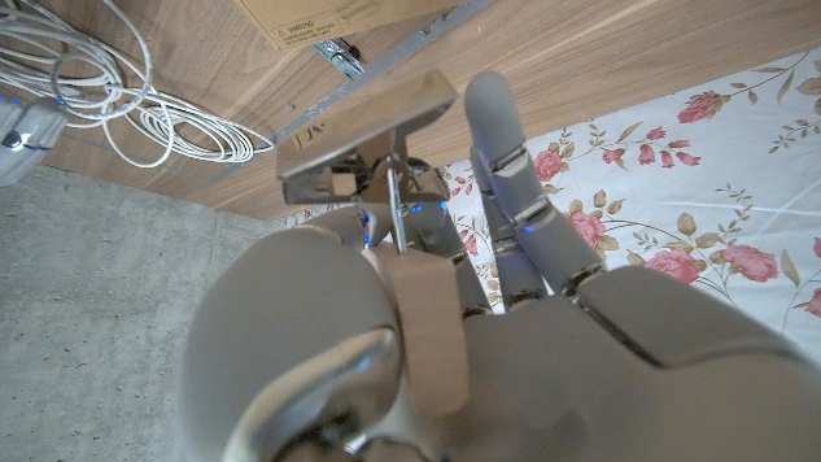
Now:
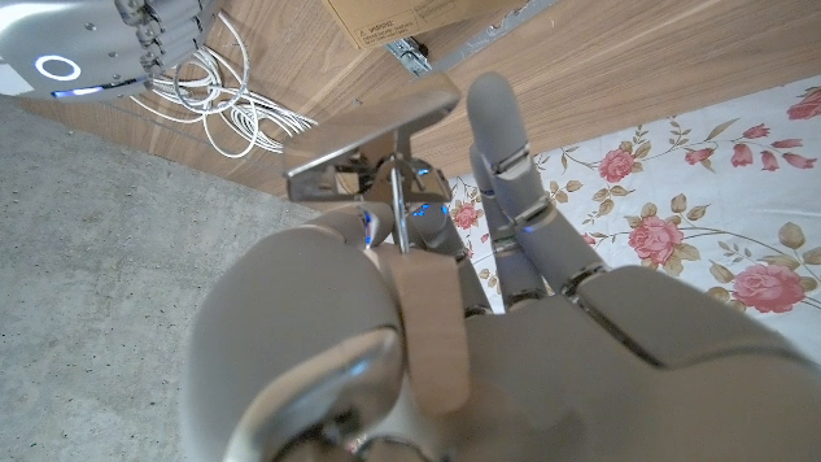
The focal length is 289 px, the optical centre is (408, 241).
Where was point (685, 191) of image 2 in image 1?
[604, 187]
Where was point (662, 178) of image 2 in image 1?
[585, 176]
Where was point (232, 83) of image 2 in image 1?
[136, 83]
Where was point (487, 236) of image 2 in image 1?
hidden
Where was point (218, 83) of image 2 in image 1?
[118, 83]
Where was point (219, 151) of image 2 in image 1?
[128, 160]
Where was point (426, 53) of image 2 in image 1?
[357, 56]
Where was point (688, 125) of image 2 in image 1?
[603, 127]
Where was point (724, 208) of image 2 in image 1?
[635, 202]
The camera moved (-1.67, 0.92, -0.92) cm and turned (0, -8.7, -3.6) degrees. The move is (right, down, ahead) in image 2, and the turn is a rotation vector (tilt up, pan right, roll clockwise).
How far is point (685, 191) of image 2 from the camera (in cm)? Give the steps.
Same point in image 1: (604, 187)
Lens distortion: small
Without the rotation = (604, 187) rotated by (0, 8.7, 3.6) degrees = (680, 196)
Parallax in x = 680 - 685 = -5 px, too small to triangulate
Estimated depth ≈ 38.1 cm
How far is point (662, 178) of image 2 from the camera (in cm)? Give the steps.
Same point in image 1: (585, 176)
Lens distortion: small
Without the rotation = (585, 176) rotated by (0, 8.7, 3.6) degrees = (656, 182)
Parallax in x = 656 - 662 = -6 px, too small to triangulate
Estimated depth ≈ 40.1 cm
